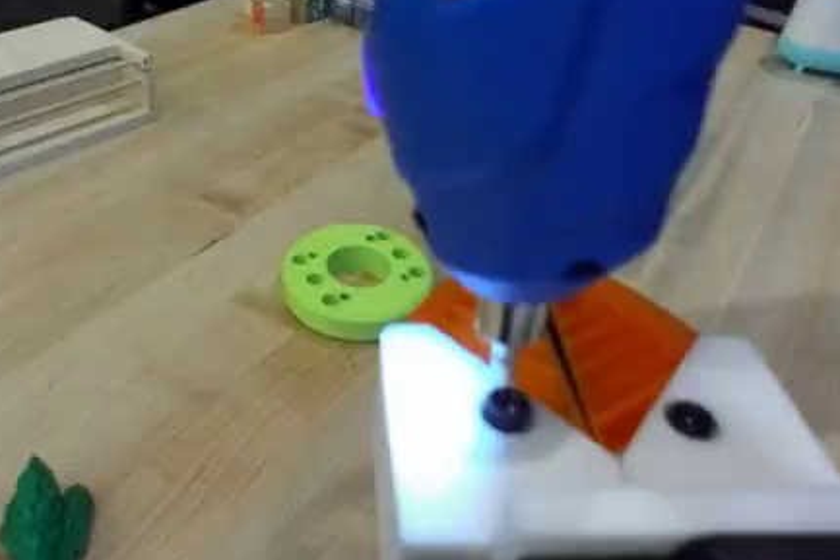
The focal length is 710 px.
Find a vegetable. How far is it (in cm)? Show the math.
Location: (45, 518)
Edges: (5, 513), (90, 537)
Apparent span = sqrt((90 - 5)**2 + (537 - 513)**2) = 88 px
True span ~ 3.4 cm
Depth = focal length * true span / apparent span = 710 * 3.4 / 88 = 27.4 cm
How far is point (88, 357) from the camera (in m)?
0.368
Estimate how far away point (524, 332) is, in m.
0.104
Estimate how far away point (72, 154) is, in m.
0.520
